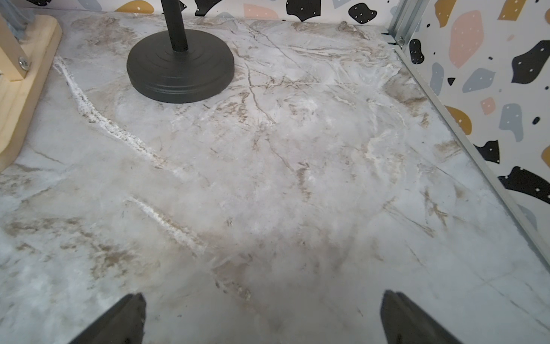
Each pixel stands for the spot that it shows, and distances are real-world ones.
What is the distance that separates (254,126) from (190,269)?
0.126 m

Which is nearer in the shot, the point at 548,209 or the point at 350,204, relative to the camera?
the point at 350,204

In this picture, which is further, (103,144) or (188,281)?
(103,144)

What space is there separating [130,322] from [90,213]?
11.2 cm

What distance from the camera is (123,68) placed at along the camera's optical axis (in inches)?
10.12

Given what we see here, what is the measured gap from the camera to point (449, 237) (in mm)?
193

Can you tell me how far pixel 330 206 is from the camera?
0.194 meters

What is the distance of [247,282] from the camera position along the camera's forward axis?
15.6 centimetres

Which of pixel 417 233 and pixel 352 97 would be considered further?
pixel 352 97

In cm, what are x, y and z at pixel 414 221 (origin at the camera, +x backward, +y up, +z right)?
(-19.7, -3.4, 10.5)

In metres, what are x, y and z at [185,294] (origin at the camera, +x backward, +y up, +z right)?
(-0.147, -0.066, -0.052)

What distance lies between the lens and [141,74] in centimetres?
23.3

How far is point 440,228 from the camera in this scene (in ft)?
0.645

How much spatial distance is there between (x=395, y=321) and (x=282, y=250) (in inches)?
3.36

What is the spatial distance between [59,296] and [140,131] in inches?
4.80

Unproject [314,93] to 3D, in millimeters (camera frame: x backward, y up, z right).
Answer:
(-271, 79, 42)

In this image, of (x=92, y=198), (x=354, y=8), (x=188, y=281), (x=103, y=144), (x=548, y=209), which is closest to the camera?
(x=188, y=281)

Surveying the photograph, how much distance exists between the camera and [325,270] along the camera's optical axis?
0.547 feet

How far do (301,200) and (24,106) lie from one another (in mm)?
238

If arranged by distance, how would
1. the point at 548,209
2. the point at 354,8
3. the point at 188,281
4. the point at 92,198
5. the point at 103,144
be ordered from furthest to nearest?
the point at 354,8
the point at 548,209
the point at 103,144
the point at 92,198
the point at 188,281

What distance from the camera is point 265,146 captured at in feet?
0.722

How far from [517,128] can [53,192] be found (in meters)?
0.435

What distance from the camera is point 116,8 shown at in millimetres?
357
